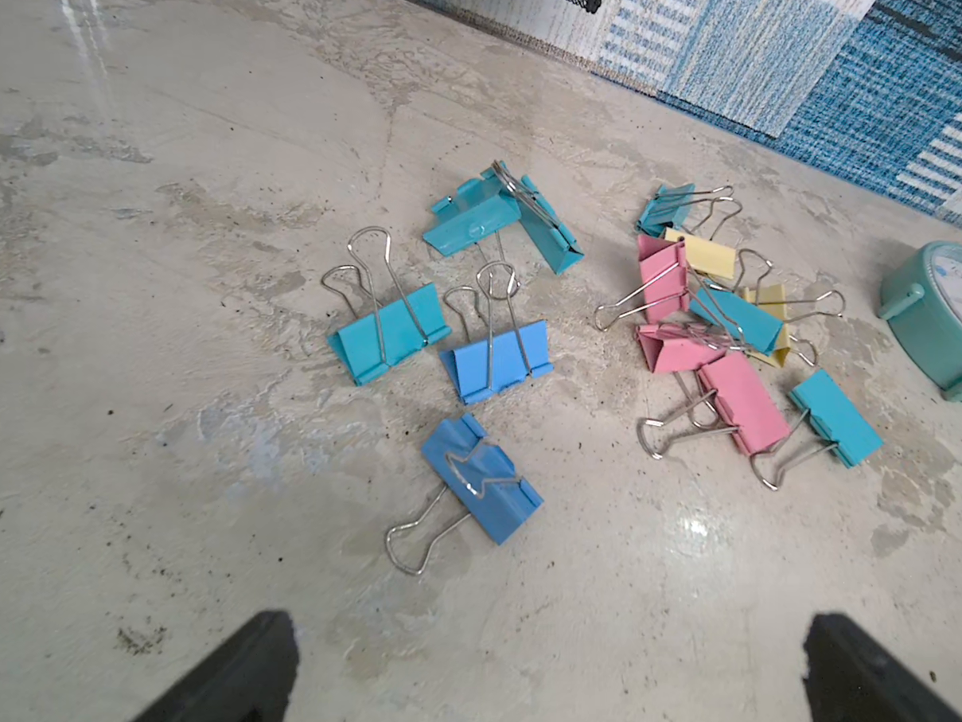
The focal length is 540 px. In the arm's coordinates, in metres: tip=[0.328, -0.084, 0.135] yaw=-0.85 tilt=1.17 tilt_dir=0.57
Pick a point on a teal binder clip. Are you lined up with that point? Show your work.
Teal binder clip: pixel (386, 337)
Where the gripper would land if lowered straight down: (436, 711)
Error right in the picture ≈ -0.043 m
Error up in the picture ≈ 0.127 m
Picture right, in the arm's axes = (cos(yaw), sin(yaw)) = (cos(-0.85), sin(-0.85)) = (0.660, -0.751)
Picture up, in the arm's axes = (-sin(yaw), cos(yaw)) = (0.751, 0.660)
Move = error right × picture right + error up × picture up = -0.043 × (0.660, -0.751) + 0.127 × (0.751, 0.660) = (0.067, 0.116) m
New position = tip + move = (0.328, -0.084) + (0.067, 0.116) = (0.395, 0.032) m
Distance to move = √(0.067² + 0.116²) = 0.134 m
Lined up (within 0.02 m)? 0.134 ≥ 0.02, so no
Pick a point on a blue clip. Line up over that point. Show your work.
Blue clip: pixel (720, 307)
Where the gripper would land if lowered straight down: (436, 711)
Error right in the picture ≈ 0.129 m
Error up in the picture ≈ 0.178 m
Picture right, in the arm's axes = (cos(yaw), sin(yaw)) = (cos(-0.85), sin(-0.85)) = (0.660, -0.751)
Picture up, in the arm's axes = (-sin(yaw), cos(yaw)) = (0.751, 0.660)
Move = error right × picture right + error up × picture up = 0.129 × (0.660, -0.751) + 0.178 × (0.751, 0.660) = (0.219, 0.021) m
New position = tip + move = (0.328, -0.084) + (0.219, 0.021) = (0.547, -0.063) m
Distance to move = √(0.219² + 0.021²) = 0.220 m
Lined up before moving (within 0.02 m)? 0.220 ≥ 0.02, so no
